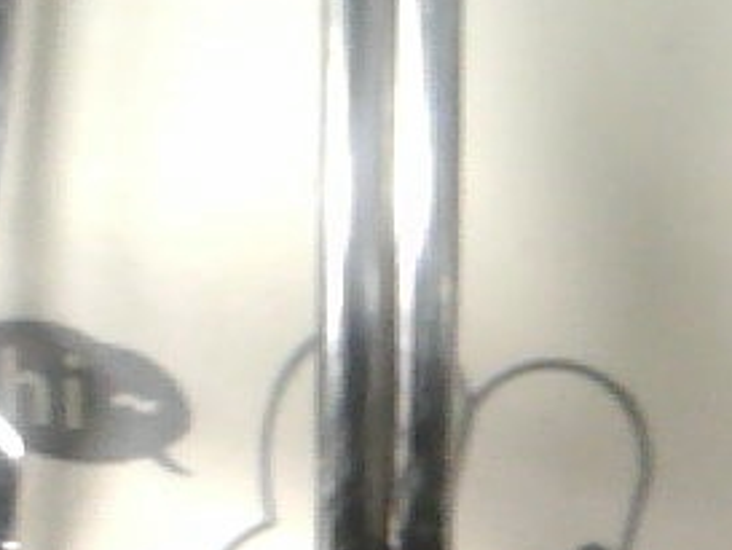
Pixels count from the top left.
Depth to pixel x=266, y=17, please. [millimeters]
Around 156 millimeters

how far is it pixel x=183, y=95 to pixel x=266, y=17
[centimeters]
Around 1.4 centimeters

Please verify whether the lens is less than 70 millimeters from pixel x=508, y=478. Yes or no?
No

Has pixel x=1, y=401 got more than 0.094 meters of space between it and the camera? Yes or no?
Yes

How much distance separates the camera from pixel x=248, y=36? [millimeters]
Around 157 millimeters

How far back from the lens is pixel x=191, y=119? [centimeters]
Around 16.0 centimeters

